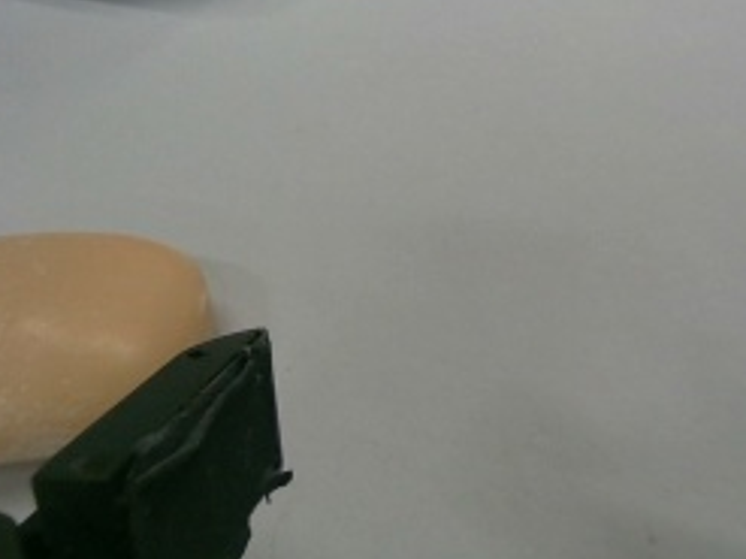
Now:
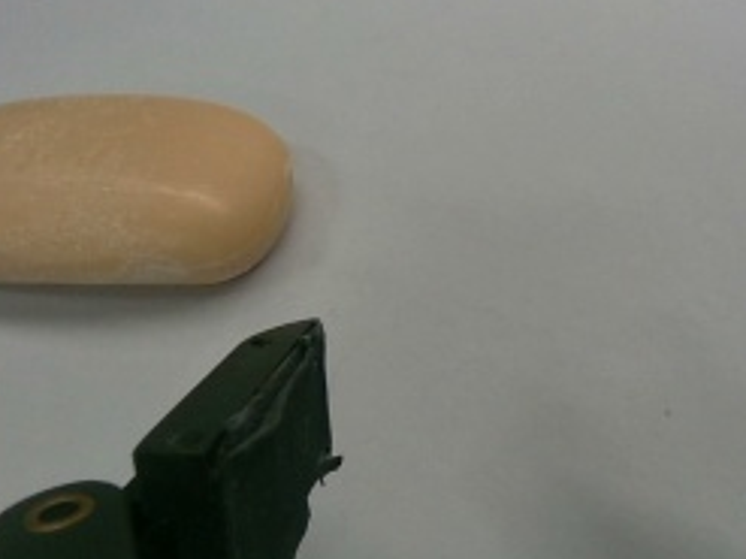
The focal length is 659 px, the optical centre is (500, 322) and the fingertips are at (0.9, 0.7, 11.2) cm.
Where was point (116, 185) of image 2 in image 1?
[1, 352]
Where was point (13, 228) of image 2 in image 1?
out of view
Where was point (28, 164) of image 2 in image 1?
out of view
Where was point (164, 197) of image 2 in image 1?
[58, 359]
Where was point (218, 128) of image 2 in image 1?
[120, 265]
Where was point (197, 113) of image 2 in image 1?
[95, 250]
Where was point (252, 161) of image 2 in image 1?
[159, 299]
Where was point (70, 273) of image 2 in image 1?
out of view
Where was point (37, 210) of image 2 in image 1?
out of view
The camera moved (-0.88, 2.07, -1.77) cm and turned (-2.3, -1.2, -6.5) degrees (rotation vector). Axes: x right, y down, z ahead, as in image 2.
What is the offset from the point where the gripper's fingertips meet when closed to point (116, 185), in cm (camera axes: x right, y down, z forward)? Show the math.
Match in image 1: (1, 352)
Lens distortion: small
With the camera's turn undone = (1, 352) rotated by (2.3, 1.2, 6.5) degrees = (23, 270)
Shift in x = 23 - 116 = -93 px
Pixels from centre = 23 - 500 = -477 px
Depth = (focal length × move right - pixels from centre × move ahead) / shift = (659 × (-0.88) - (-477) × (-1.77)) / (-93) = (-579.92 - 844.29) / (-93) = -1424.21 / (-93) = 15.3 cm
Right of the camera = (x - centre x) × depth / focal length = (116 - 500) × 15.3 / 659 = -8.9 cm
Down from the camera = (y - centre y) × depth / focal length = (185 - 322) × 15.3 / 659 = -3.2 cm
From the fingertips = (right, down, depth) - fingertips = (-8.9, -3.2, 15.3) - (0.9, 0.7, 11.2) = (-9.8, -3.9, 4.1) cm
Between the fingers? no
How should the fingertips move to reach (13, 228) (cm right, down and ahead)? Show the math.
Match in image 1: out of view, so can't triangulate
Estimated depth ≈ 14.6 cm
Right of the camera = (x - centre x) × depth / focal length = (13 - 500) × 14.6 / 659 = -10.8 cm
Down from the camera = (y - centre y) × depth / focal length = (228 - 322) × 14.6 / 659 = -2.1 cm
From the fingertips = (right, down, depth) - fingertips = (-10.8, -2.1, 14.6) - (0.9, 0.7, 11.2) = (-11.7, -2.8, 3.4) cm
Between the fingers? no
